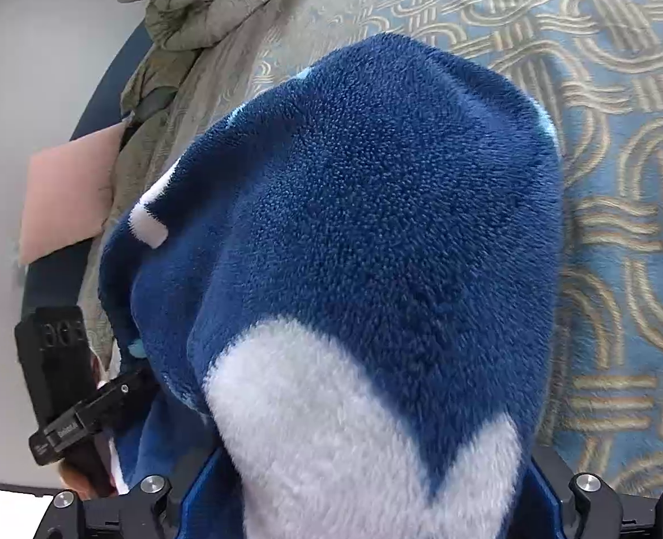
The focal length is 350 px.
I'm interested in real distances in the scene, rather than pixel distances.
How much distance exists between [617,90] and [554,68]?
0.04 metres

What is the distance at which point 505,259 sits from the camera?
3.01 inches

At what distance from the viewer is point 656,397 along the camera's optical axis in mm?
67

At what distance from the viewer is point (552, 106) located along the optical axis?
12.0 cm

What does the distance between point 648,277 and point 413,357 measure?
0.09 meters

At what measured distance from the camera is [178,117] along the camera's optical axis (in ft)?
2.42

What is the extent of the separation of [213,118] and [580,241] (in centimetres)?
53.7

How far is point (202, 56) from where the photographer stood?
2.670 feet

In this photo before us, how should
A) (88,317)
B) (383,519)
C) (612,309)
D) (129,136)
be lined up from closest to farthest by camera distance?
1. (383,519)
2. (612,309)
3. (88,317)
4. (129,136)

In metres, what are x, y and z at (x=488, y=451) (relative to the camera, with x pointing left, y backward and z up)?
(-0.034, -0.063, -0.039)

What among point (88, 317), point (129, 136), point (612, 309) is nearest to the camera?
point (612, 309)

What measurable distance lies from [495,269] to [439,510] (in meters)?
0.06

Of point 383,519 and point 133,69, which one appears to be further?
point 133,69

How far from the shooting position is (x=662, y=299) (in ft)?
0.24

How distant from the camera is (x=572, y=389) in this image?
9.1 centimetres

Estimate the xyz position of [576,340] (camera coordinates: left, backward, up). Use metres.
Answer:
(-0.082, -0.094, -0.022)

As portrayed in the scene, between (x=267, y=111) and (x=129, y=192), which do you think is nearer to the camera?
(x=267, y=111)

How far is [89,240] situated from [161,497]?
1218 mm

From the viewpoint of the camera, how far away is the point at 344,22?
0.29 meters

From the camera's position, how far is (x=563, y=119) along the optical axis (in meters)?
0.12

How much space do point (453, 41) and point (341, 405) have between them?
0.713 ft

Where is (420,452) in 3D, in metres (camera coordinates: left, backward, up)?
(-0.018, -0.065, -0.038)

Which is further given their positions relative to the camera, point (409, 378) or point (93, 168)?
point (93, 168)
